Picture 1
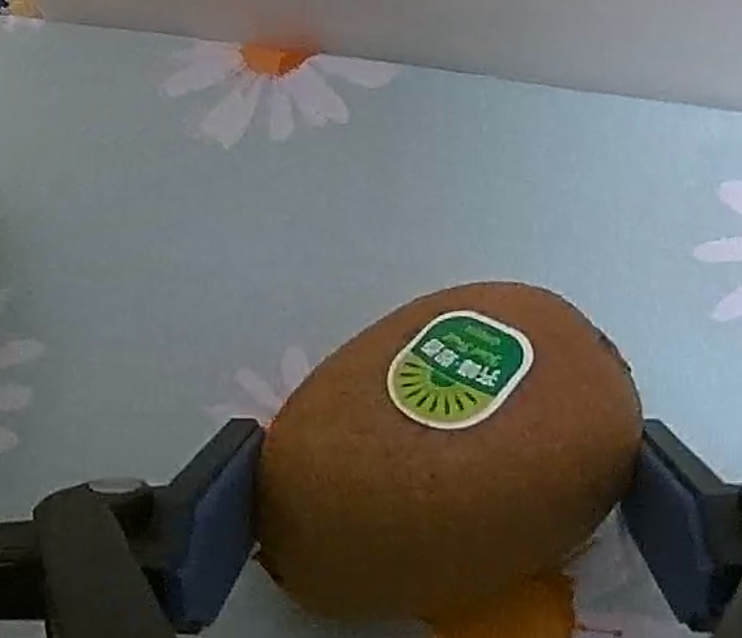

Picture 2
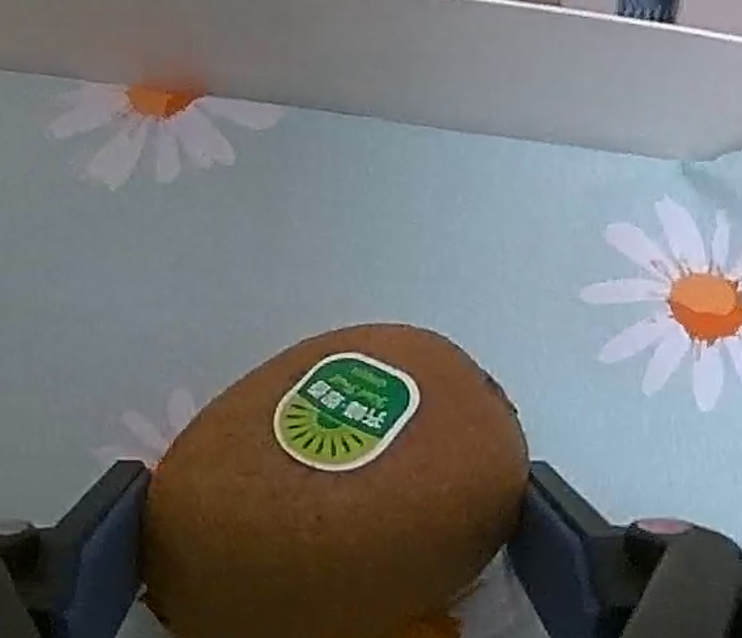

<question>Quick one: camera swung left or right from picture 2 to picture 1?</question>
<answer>Left.</answer>
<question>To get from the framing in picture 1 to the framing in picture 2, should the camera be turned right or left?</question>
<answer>Right.</answer>
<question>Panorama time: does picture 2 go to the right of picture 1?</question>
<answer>Yes.</answer>
